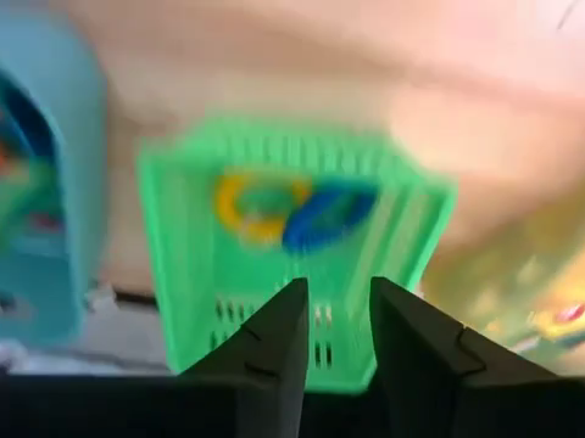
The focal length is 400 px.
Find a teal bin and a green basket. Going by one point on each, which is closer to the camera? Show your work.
Teal bin: pixel (7, 292), depth ≈ 20.4 cm
Green basket: pixel (219, 275), depth ≈ 24.8 cm
Comparison: 20.4 < 24.8
Closer: teal bin
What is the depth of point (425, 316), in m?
0.080
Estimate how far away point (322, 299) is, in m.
0.259
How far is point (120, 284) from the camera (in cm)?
26.6
